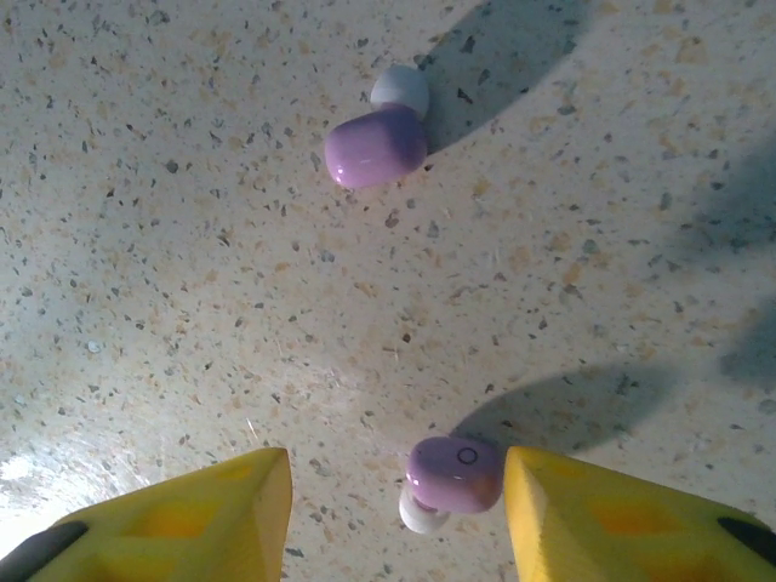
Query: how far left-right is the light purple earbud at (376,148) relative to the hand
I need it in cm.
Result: 0.4 cm to the left.
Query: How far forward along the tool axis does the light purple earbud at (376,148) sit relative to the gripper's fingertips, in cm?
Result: About 2.8 cm.
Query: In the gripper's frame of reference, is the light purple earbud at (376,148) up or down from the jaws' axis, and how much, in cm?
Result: 5.7 cm up.
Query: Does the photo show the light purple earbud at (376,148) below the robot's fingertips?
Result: No.
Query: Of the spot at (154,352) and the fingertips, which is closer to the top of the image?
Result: The spot at (154,352).
